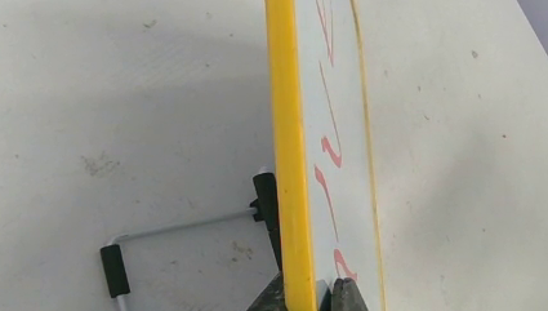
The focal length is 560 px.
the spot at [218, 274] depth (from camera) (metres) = 0.335
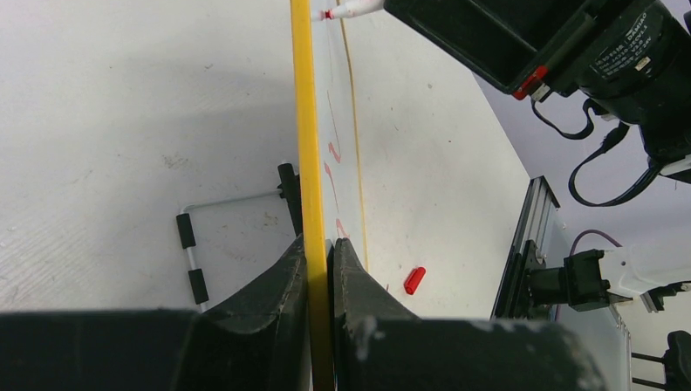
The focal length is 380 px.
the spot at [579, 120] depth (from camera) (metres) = 0.758
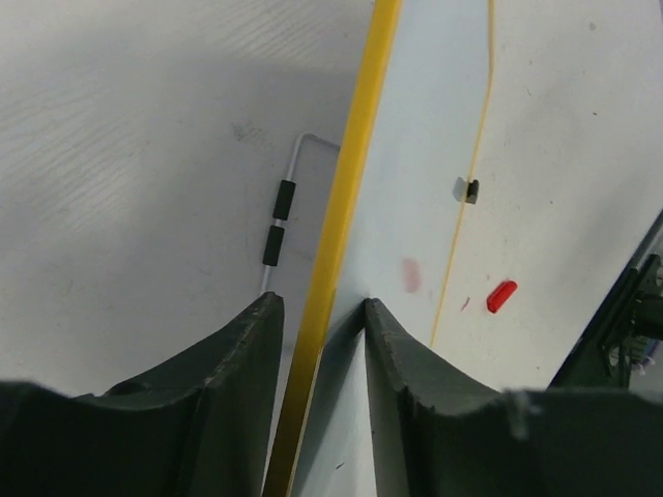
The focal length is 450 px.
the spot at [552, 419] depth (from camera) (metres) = 0.031
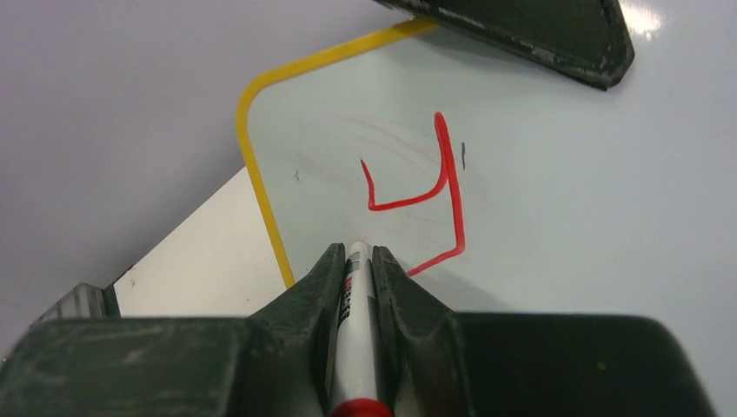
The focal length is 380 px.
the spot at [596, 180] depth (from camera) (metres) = 0.143
